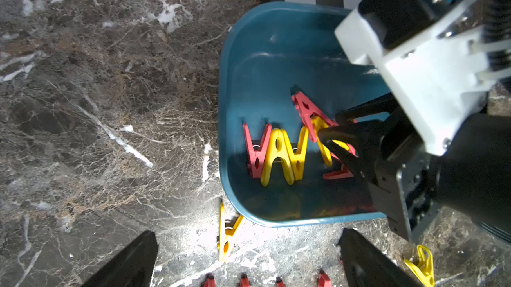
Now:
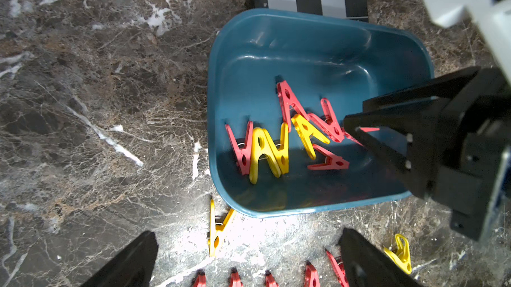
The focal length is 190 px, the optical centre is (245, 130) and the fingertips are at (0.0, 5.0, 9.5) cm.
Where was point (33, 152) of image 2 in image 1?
[46, 151]
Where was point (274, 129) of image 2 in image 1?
[293, 131]
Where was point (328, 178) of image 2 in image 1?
[345, 186]
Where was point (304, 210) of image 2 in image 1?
[319, 220]
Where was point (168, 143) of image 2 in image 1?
[178, 144]
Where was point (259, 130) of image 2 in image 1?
[277, 132]
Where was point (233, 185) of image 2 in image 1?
[242, 189]
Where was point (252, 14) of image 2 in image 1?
[267, 8]
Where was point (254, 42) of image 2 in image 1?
[269, 39]
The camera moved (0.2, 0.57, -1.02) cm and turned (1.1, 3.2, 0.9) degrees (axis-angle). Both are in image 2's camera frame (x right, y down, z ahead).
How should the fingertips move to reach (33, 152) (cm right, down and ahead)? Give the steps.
Same point in image 1: (46, 151)
Lens distortion: small
Corrected for the turn = (46, 151) rotated by (-1.1, -3.2, -0.9) degrees = (22, 160)
Parallax in x = 22 − 33 = -11 px
Pixels from centre = 22 − 245 = -223 px
Depth = (focal length × move right − pixels from centre × move ahead) / parallax = (190 × 0.2 − (-223) × (-1.02)) / (-11) = (38 − 227.46) / (-11) = -189.46 / (-11) = 17.2 cm
Right of the camera = (x − centre x) × depth / focal length = (33 − 245) × 17.2 / 190 = -19.2 cm
Down from the camera = (y − centre y) × depth / focal length = (152 − 130) × 17.2 / 190 = 2.0 cm
From the fingertips = (right, down, depth) − fingertips = (-19.2, 2.0, 17.2) − (0.0, 5.0, 9.5) = (-19.2, -3.0, 7.7) cm
If I closed now, would that point be between the fingertips? no
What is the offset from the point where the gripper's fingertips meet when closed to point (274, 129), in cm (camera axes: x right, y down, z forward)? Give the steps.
Same point in image 1: (293, 131)
Lens distortion: small
Corrected for the turn = (293, 131) rotated by (-1.1, -3.2, -0.9) degrees = (282, 134)
Parallax in x = 282 − 274 = 8 px, too small to triangulate
Depth by eye ≈ 22.9 cm
Right of the camera = (x − centre x) × depth / focal length = (274 − 245) × 22.9 / 190 = 3.5 cm
Down from the camera = (y − centre y) × depth / focal length = (129 − 130) × 22.9 / 190 = -0.1 cm
From the fingertips = (right, down, depth) − fingertips = (3.5, -0.1, 22.9) − (0.0, 5.0, 9.5) = (3.5, -5.1, 13.4) cm
If I closed now, would that point be between the fingertips? no
